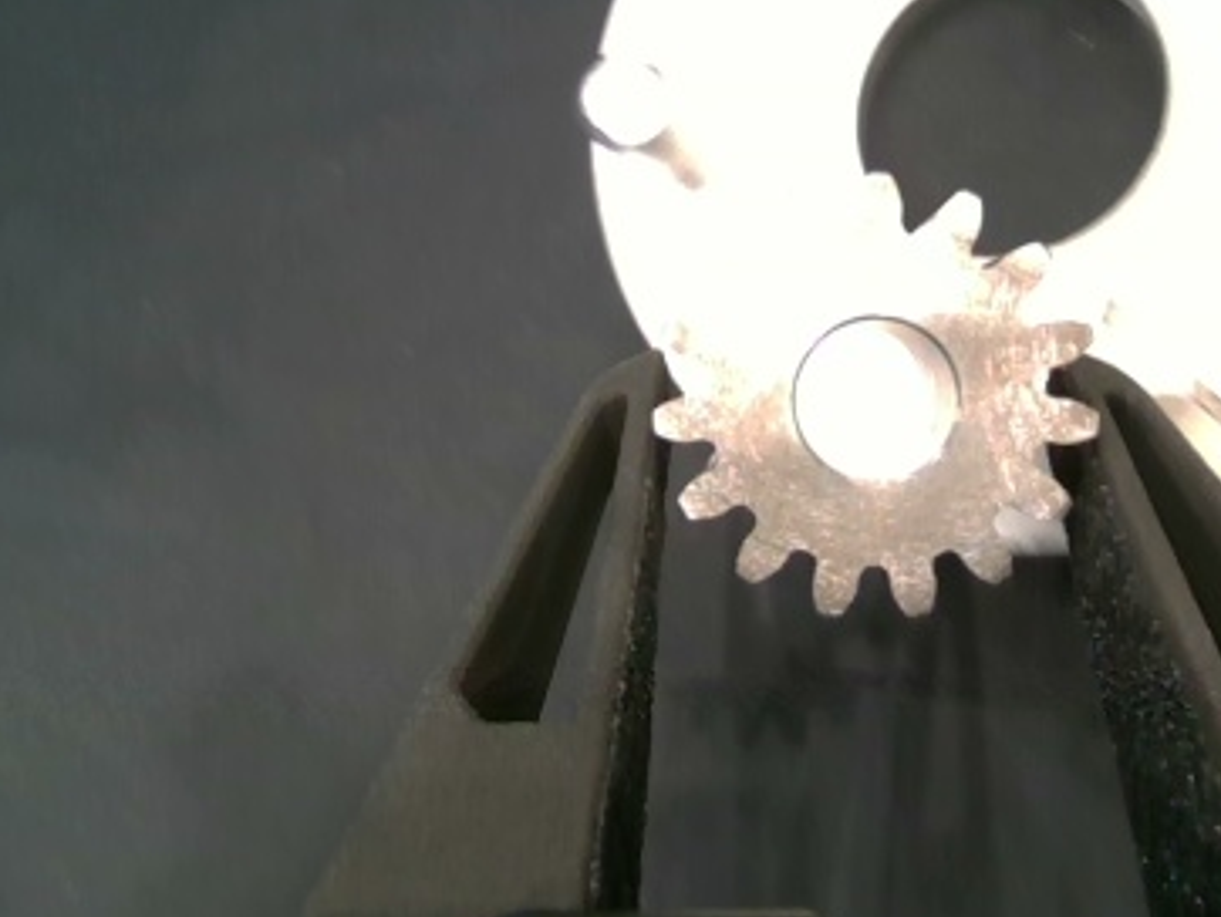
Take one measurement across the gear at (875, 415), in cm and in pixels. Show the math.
Physical size ~ 3.5 cm
Edges: (711, 518), (1026, 322)
Apparent size = sqrt((1026 - 711)**2 + (518 - 322)**2) = 371 px
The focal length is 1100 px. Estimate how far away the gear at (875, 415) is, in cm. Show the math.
Distance from the camera = focal length * physical size / apparent size = 1100 * 3.5 / 371 = 10.4 cm
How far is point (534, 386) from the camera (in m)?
0.197
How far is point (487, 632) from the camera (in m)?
0.082
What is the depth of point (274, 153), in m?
0.214
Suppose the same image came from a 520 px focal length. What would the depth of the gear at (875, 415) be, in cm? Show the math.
Distance from the camera = focal length * physical size / apparent size = 520 * 3.5 / 371 = 4.9 cm
